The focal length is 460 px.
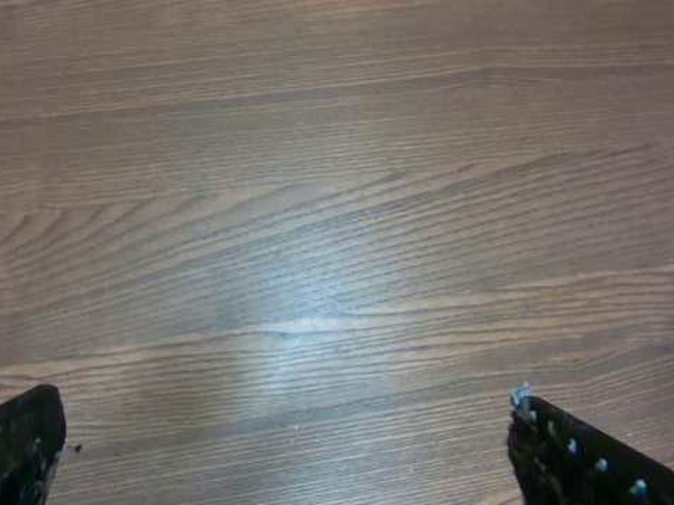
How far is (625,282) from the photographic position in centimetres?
44.8

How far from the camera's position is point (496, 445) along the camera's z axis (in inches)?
15.31

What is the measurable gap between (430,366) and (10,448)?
355 millimetres

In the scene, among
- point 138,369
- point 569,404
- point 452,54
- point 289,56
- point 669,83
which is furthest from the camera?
point 669,83

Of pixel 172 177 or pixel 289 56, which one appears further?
pixel 289 56

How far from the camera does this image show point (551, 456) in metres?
0.087

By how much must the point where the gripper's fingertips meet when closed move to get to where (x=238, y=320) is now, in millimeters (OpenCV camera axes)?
(-73, 22, 278)

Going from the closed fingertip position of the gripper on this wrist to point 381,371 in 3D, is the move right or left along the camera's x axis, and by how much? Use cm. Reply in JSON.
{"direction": "right", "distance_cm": 4.6}

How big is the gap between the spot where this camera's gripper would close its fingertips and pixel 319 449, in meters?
0.293

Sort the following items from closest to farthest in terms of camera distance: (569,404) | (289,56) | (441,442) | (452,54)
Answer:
(441,442)
(569,404)
(289,56)
(452,54)

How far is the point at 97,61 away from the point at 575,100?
474mm

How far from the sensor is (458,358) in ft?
1.314

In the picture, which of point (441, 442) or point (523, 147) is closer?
point (441, 442)

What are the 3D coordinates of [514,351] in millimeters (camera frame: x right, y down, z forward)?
(153, 86, 411)

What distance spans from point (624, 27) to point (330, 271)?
0.432m

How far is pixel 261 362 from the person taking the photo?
0.368 meters

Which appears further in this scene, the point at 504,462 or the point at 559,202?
the point at 559,202

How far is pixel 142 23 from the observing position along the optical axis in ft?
1.386

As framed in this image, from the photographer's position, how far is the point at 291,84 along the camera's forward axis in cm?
43.5

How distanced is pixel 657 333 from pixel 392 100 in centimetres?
32.6

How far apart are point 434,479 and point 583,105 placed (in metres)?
0.393

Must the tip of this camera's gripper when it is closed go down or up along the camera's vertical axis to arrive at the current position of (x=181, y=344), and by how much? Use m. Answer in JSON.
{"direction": "down", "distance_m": 0.041}

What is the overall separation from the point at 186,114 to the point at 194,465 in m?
0.300

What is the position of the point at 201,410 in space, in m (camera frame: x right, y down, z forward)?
(-0.107, 0.125, 0.351)

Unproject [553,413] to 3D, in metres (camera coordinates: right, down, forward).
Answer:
(0.040, 0.030, 0.089)

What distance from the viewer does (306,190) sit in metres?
0.412

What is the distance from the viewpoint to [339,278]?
397 mm
